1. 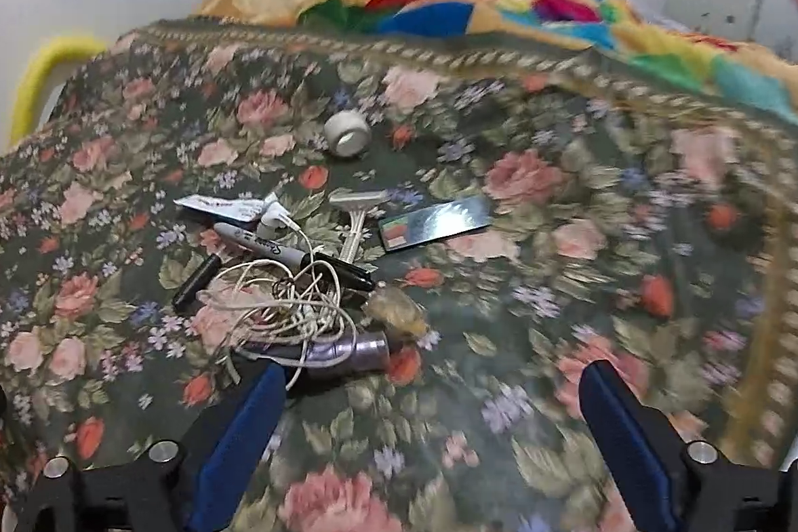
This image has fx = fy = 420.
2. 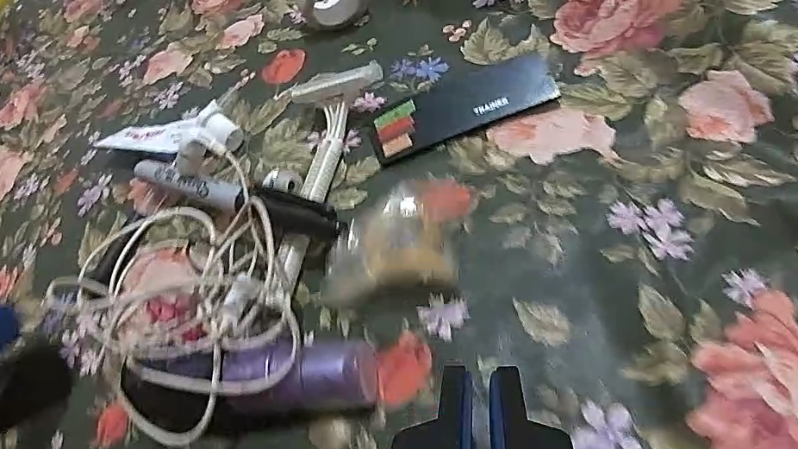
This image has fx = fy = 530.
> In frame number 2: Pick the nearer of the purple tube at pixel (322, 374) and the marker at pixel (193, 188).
purple tube
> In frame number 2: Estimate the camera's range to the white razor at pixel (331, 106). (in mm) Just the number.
217
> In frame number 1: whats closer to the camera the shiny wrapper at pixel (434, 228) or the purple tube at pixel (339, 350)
purple tube
